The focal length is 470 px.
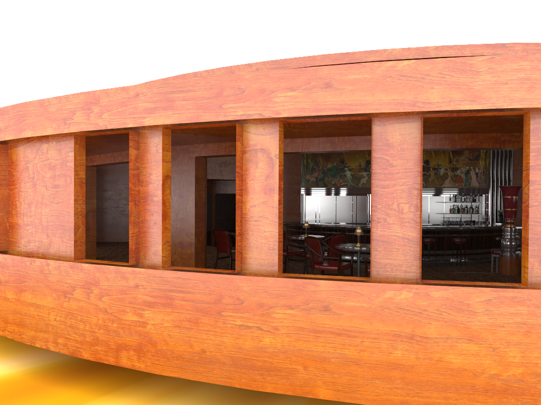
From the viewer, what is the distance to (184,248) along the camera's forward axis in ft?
26.0

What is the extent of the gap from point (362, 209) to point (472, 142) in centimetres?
985

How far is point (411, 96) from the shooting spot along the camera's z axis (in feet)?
12.9

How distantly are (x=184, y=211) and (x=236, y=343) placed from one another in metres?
3.89

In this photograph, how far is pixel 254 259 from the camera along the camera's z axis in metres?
4.58

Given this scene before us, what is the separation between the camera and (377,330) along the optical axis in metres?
4.03

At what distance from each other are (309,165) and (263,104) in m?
11.9

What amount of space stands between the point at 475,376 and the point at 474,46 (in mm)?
4592

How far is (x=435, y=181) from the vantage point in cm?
1573

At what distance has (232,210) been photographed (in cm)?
2883

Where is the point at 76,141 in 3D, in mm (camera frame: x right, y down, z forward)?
(-2218, -780, 5367)

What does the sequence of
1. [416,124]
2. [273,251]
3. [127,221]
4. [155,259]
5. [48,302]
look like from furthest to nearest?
[127,221] → [48,302] → [155,259] → [273,251] → [416,124]

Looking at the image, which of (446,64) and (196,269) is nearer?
(446,64)

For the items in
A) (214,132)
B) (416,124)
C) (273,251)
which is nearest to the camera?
(416,124)

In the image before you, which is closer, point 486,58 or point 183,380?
point 486,58

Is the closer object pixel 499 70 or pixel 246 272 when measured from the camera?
pixel 499 70

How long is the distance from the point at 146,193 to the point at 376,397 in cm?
307

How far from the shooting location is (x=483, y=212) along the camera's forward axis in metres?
15.8

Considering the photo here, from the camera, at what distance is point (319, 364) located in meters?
4.18

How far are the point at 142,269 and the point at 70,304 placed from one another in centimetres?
116

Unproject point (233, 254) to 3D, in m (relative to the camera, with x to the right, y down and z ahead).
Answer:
(-0.91, 1.13, 11.46)

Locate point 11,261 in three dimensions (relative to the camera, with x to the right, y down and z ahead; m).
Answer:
(-3.28, 0.67, 5.92)

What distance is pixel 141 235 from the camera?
16.7 feet
